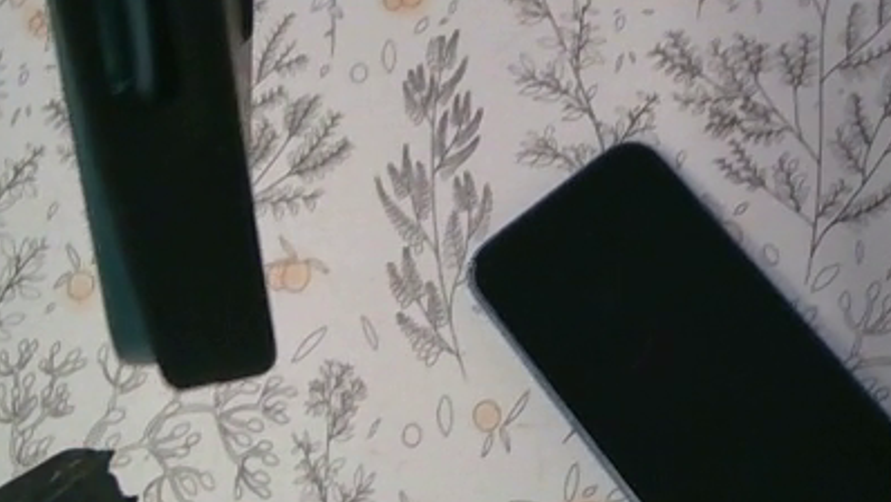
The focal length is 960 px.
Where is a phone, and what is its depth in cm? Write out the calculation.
Position in the image: (777, 480)
Opposite edges: (622, 485), (811, 327)
Size in the image = √((811 − 622)² + (485 − 327)²) = 246 px
Actual size ≈ 7.0 cm
Distance = focal length × actual size ÷ size in the image = 960 × 7.0 ÷ 246 = 27.3 cm
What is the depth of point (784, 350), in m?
0.28
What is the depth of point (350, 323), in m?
0.29
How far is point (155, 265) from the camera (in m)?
0.09
